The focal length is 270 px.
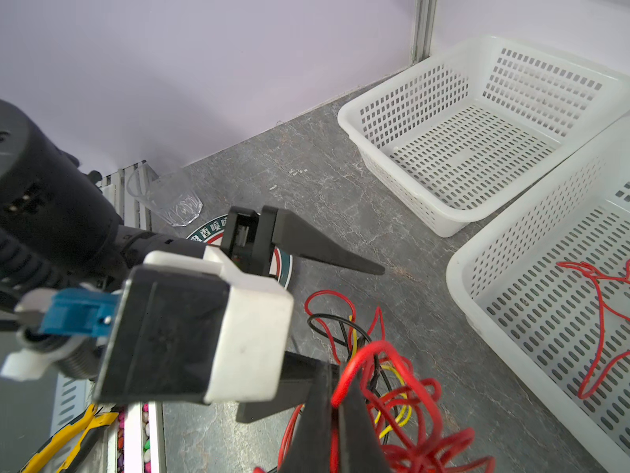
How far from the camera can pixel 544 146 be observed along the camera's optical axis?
0.415 meters

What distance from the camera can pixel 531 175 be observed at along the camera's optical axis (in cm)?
27.8

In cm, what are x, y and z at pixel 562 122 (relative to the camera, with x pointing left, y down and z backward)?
(-40.3, -17.3, -39.9)

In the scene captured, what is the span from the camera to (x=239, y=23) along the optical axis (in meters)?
0.491

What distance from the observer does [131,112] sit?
52.2 centimetres

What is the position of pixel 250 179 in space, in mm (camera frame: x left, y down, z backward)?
(123, -105, -525)

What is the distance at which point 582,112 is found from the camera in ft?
1.225

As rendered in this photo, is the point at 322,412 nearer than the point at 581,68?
Yes

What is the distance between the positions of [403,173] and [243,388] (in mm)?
290

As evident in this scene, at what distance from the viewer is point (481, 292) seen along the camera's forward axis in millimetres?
312

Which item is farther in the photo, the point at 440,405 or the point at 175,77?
the point at 175,77

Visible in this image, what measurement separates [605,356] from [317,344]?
31.3cm

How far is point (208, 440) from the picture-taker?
315 mm

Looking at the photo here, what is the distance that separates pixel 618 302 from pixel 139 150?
2.648 feet

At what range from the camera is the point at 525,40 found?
0.438 metres

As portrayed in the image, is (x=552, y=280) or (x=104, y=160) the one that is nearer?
(x=552, y=280)

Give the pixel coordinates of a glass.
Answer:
(167, 200)

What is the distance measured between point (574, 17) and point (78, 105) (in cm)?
82.6
